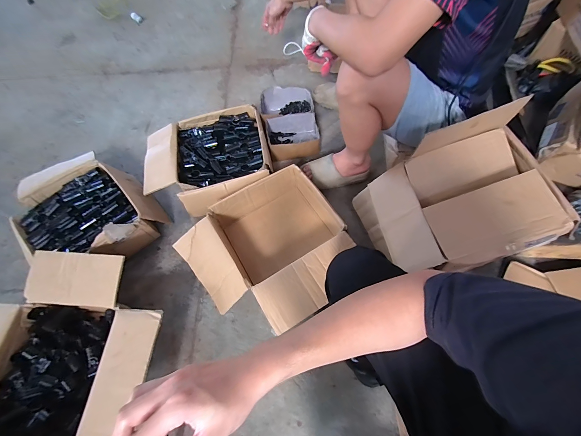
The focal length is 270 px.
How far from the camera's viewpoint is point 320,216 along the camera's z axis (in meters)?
0.911

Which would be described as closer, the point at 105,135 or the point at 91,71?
the point at 105,135

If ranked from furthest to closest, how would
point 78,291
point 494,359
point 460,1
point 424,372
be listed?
1. point 78,291
2. point 460,1
3. point 424,372
4. point 494,359

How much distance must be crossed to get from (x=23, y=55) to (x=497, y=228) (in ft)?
7.805

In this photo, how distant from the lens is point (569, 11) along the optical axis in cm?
84.4

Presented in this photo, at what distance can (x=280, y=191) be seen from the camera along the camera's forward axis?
0.933m

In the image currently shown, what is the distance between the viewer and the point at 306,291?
0.692m

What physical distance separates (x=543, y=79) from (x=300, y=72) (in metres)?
0.934

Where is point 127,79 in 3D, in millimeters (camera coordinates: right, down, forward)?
(-813, -692, 1355)

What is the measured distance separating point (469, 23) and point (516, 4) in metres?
0.111

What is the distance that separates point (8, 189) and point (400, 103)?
1453 millimetres

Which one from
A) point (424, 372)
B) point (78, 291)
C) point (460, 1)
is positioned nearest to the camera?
point (424, 372)

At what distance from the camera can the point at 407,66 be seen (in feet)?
2.048

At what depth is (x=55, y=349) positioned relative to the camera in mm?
707

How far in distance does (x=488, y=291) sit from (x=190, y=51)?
1653 mm

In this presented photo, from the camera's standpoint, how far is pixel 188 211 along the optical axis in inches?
36.39

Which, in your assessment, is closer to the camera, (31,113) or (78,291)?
(78,291)

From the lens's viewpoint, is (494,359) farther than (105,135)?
No

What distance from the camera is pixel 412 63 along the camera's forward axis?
2.086 feet

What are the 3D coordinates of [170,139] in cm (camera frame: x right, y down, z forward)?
(-42.3, -27.4, 95.3)

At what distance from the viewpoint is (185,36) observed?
1.502 metres

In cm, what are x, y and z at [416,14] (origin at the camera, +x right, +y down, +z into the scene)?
(21.5, -34.7, 46.3)

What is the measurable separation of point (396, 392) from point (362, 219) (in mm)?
552
